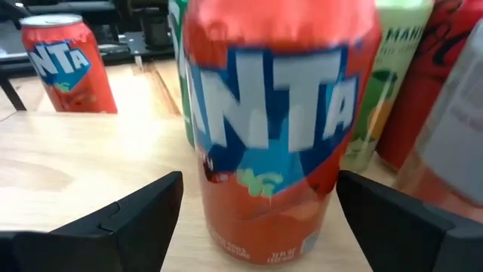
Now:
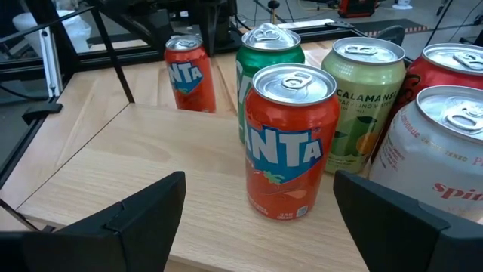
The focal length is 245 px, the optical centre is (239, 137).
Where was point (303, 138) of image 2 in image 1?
[329, 71]
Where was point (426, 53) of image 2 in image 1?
out of view
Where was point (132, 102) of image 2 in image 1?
[20, 109]
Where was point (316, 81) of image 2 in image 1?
out of view
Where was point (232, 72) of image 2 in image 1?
[174, 75]
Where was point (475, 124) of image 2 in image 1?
out of view
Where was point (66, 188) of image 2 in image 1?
out of view
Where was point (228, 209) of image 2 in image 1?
[174, 259]
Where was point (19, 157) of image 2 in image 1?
out of view
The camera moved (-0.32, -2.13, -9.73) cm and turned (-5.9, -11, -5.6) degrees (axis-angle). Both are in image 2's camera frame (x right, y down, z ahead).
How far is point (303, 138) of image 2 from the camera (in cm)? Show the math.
Same point in image 1: (329, 71)
Lens distortion: small
Corrected for the turn = (329, 71) rotated by (5.9, 11, 5.6) degrees = (400, 48)
Disparity in x = 400 − 303 = 97 px
Pixels from centre = 400 − 239 = 161 px
Depth = (focal length × move right − pixels from centre × move ahead) ÷ disparity = (245 × (-0.32) − 161 × (-9.73)) ÷ 97 = (-78.4 − (-1566.53)) ÷ 97 = 1488.13 ÷ 97 = 15.3 cm
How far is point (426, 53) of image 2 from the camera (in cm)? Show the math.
Same point in image 1: out of view, so can't triangulate
Depth ≈ 18.6 cm
